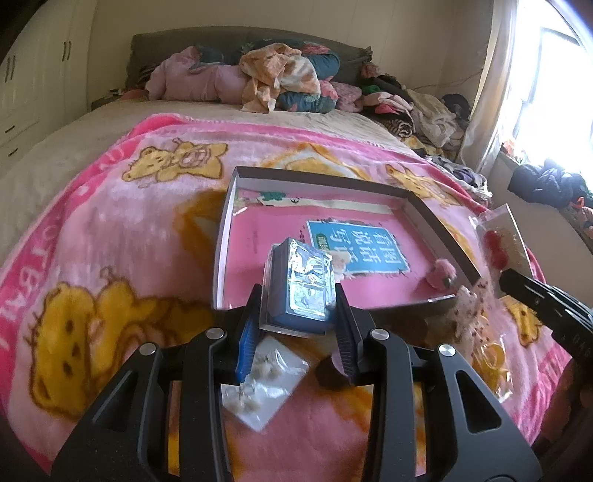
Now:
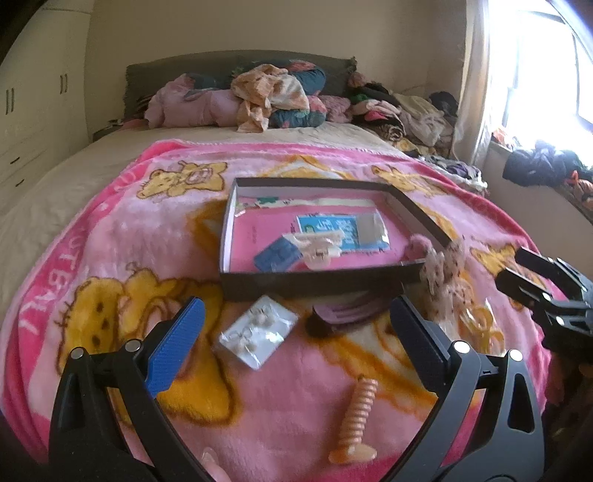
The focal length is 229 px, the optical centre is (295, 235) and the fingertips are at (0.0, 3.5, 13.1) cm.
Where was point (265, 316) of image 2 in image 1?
[270, 366]
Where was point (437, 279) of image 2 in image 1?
[466, 323]
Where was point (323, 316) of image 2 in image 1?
[340, 367]
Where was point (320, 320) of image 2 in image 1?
[336, 373]
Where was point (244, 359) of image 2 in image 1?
[244, 418]
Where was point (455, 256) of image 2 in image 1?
[482, 293]
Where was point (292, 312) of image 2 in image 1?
[301, 358]
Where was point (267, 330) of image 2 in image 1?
[271, 385]
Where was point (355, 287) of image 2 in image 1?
[374, 323]
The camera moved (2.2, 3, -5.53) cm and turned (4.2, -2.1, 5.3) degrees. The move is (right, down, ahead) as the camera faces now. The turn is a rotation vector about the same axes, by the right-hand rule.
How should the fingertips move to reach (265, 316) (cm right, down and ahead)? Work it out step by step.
Same point in image 1: (270, 366)
Lens distortion: too large to triangulate
Depth by eye ≈ 18.5 cm
Right of the camera ≈ -2.6 cm
Down from the camera ≈ 6.9 cm
Offset = (right, down, depth) - fingertips = (-2.6, 6.9, 18.5) - (0.0, 3.5, 13.1) = (-2.6, 3.4, 5.4) cm
Would the fingertips close on that exact spot? no
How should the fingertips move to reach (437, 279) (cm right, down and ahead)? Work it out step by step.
Same point in image 1: (466, 323)
Lens distortion: too large to triangulate
Depth by eye ≈ 20.2 cm
Right of the camera ≈ 14.7 cm
Down from the camera ≈ 4.5 cm
Offset = (right, down, depth) - fingertips = (14.7, 4.5, 20.2) - (0.0, 3.5, 13.1) = (14.7, 1.0, 7.1) cm
Would the fingertips close on that exact spot? no
